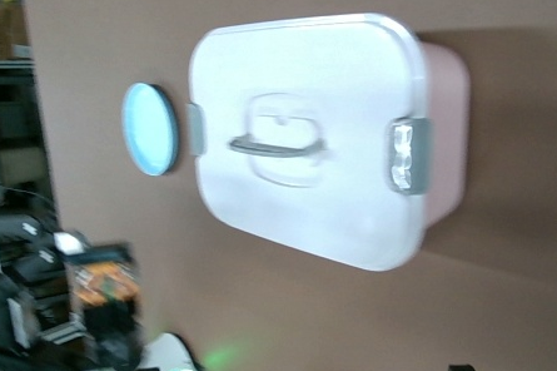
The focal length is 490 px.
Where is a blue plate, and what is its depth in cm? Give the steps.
Position in the image: (149, 115)
Endpoints: (149, 84), (149, 174)
Span in the image = 174 - 84 = 90 px
Actual span: about 19.0 cm
Depth = focal length * actual span / span in the image = 490 * 19.0 / 90 = 103.4 cm
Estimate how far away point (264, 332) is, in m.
0.883
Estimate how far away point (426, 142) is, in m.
0.411
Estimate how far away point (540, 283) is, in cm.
52.0
